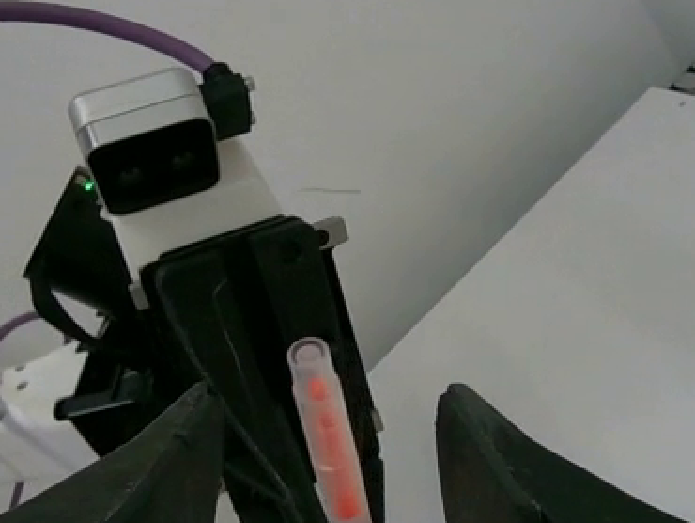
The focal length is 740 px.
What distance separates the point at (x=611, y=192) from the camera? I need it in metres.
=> The depth is 0.803 m.
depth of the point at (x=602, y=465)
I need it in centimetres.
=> 59.4 cm.
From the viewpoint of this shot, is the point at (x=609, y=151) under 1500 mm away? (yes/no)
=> Yes
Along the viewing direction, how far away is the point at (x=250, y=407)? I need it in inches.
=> That's 9.3 in.
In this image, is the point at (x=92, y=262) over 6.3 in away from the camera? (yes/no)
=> Yes
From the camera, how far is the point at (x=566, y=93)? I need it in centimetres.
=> The point at (x=566, y=93) sits about 94.2 cm away.
